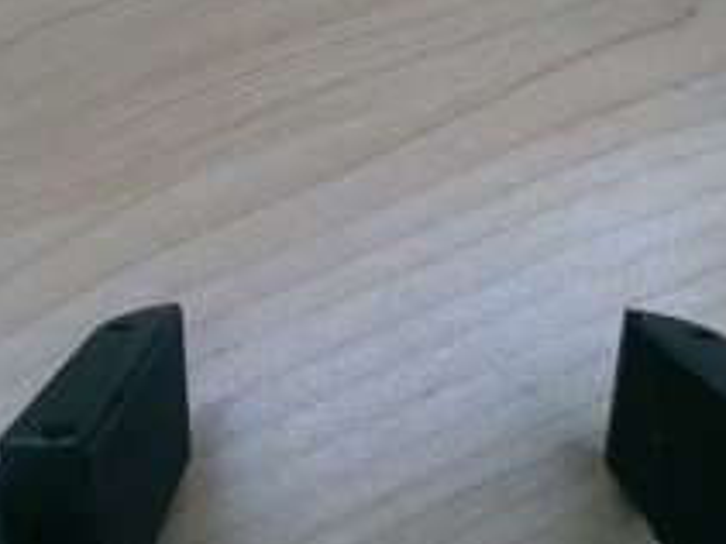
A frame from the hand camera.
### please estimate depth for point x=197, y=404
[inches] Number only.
4

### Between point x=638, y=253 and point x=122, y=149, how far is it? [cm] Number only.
9

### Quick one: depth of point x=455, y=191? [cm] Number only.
14

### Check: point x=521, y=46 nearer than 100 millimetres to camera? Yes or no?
No.

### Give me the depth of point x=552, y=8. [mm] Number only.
164

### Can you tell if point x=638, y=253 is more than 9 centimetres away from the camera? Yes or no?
Yes.

